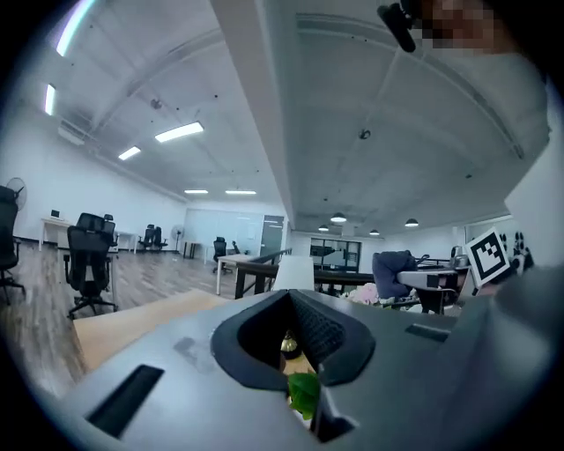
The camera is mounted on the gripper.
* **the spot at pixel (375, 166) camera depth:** 2.96 metres.
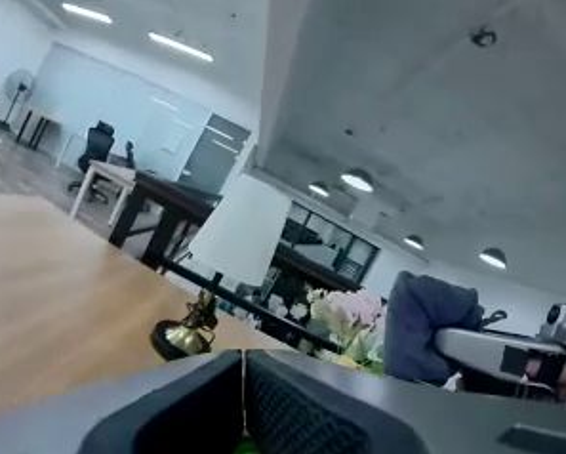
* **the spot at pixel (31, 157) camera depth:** 3.60 metres.
